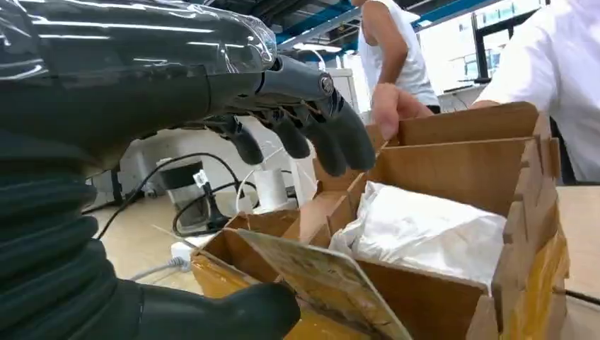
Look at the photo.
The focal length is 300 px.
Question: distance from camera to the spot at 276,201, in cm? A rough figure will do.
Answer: 51 centimeters

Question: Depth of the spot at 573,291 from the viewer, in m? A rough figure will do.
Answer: 0.22 meters

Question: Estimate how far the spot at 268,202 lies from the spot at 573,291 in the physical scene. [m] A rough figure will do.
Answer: 0.39 meters

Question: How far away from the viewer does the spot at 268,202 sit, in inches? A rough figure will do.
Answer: 20 inches

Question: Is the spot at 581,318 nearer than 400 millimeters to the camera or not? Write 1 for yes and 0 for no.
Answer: 1

